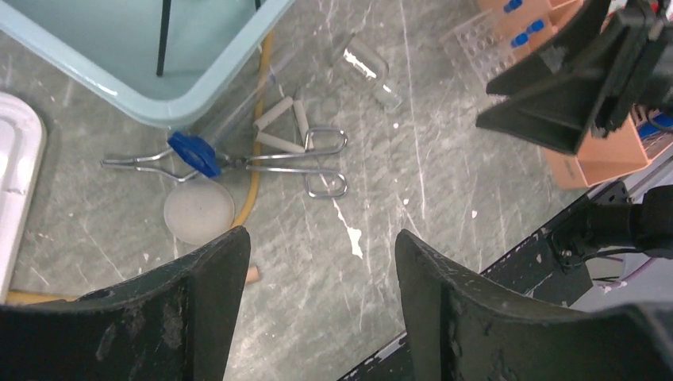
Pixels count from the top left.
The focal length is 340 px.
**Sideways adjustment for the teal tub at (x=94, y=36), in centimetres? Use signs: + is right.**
-22.1

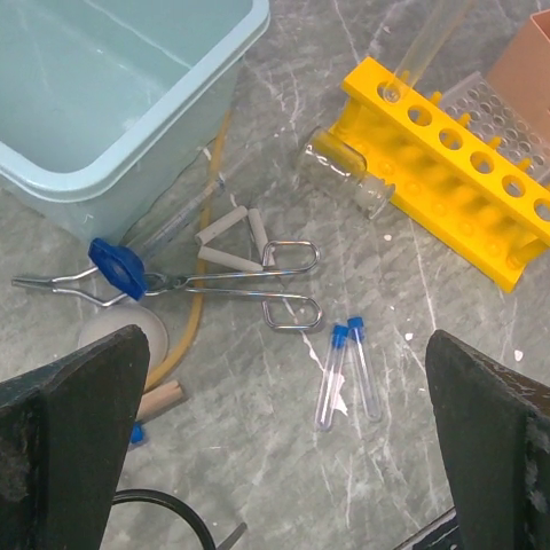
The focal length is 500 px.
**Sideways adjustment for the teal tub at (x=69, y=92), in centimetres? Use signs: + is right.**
-21.0

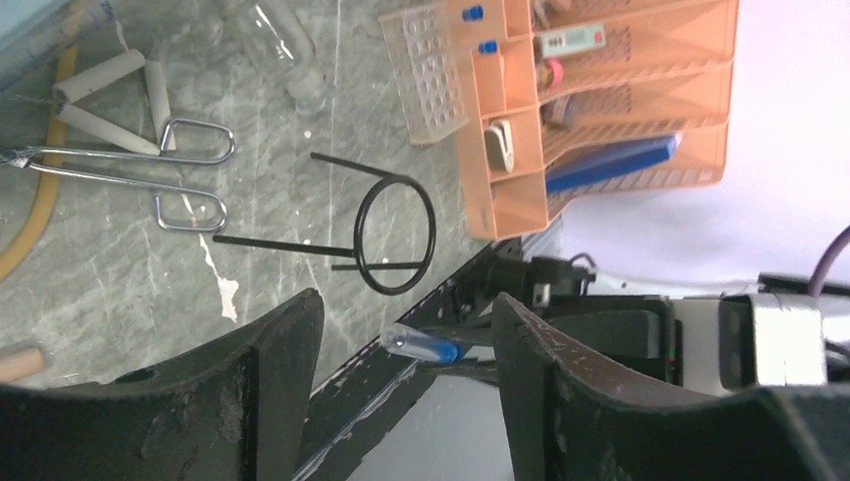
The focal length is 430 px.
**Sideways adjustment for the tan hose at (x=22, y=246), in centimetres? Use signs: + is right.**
-21.1

